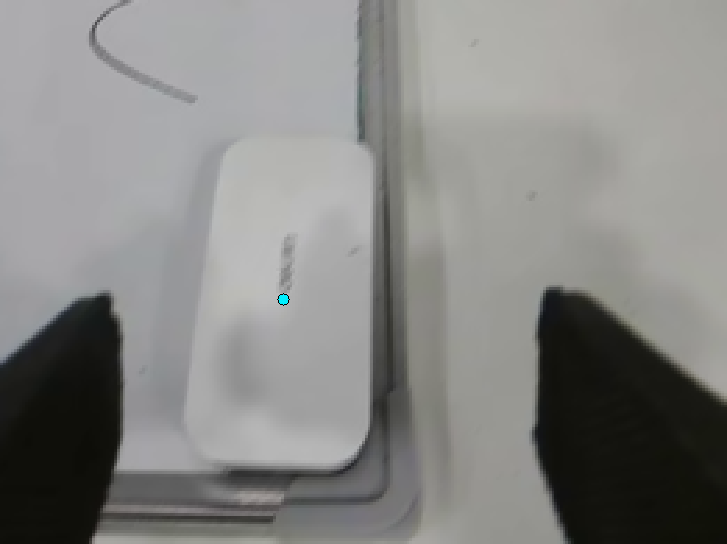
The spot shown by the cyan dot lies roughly 17 cm from the fingertips.
